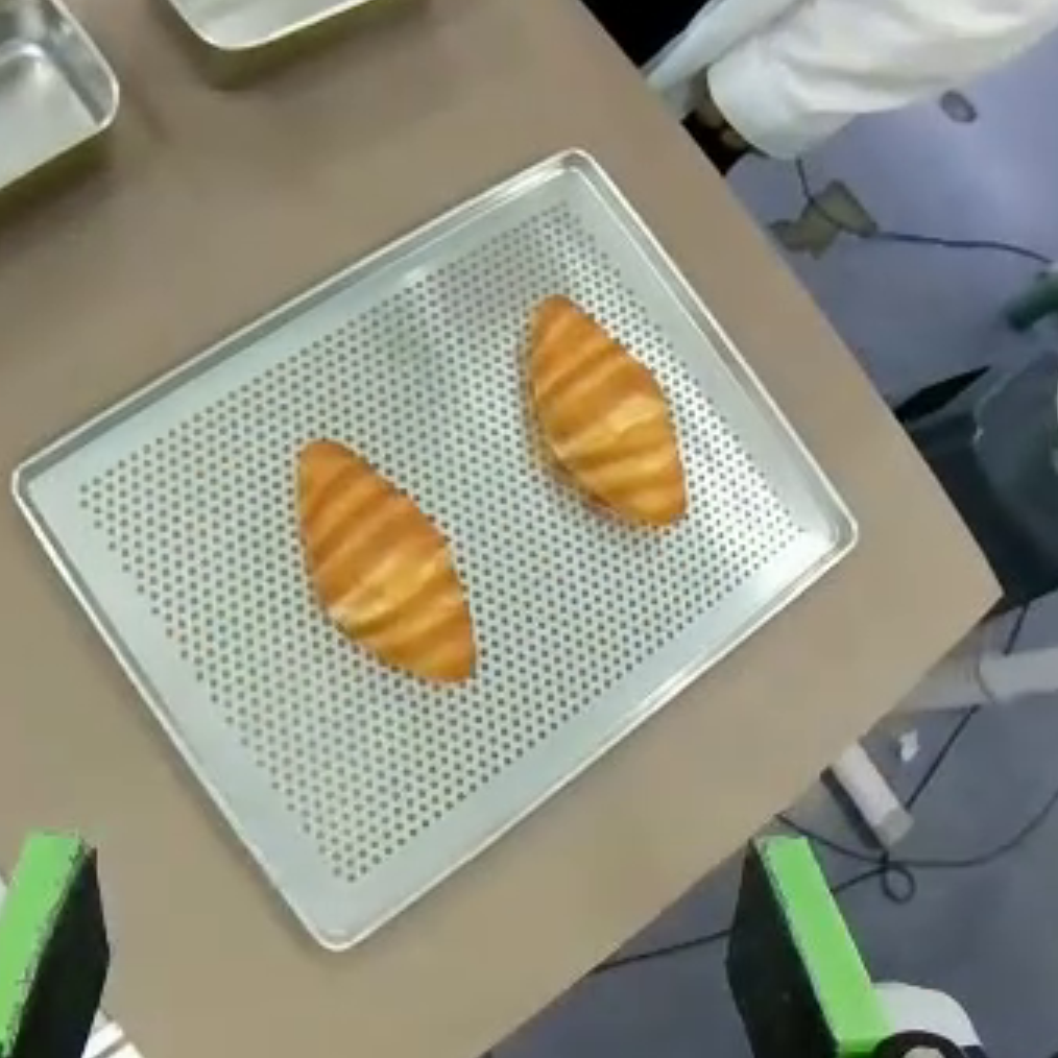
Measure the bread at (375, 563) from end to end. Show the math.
True size: about 13.0 cm
Edge pixels: (299, 487), (474, 662)
Size in the image = sqrt((474 - 299)^2 + (662 - 487)^2) = 247 px
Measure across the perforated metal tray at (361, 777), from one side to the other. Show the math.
True size: about 30.9 cm
Edge pixels: (284, 306), (601, 753)
Size in the image = sqrt((601 - 284)^2 + (753 - 306)^2) = 548 px
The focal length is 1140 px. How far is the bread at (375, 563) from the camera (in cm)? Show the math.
Distance from the camera = focal length * true size / size in the image = 1140 * 13.0 / 247 = 60.0 cm
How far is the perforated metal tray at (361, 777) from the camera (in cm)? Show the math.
Distance from the camera = focal length * true size / size in the image = 1140 * 30.9 / 548 = 64.3 cm
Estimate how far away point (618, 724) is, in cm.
62.6
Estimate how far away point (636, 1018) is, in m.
1.505
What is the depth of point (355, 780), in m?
0.594
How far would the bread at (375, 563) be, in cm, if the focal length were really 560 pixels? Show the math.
Distance from the camera = focal length * true size / size in the image = 560 * 13.0 / 247 = 29.5 cm
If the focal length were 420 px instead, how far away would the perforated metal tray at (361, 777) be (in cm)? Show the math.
Distance from the camera = focal length * true size / size in the image = 420 * 30.9 / 548 = 23.7 cm
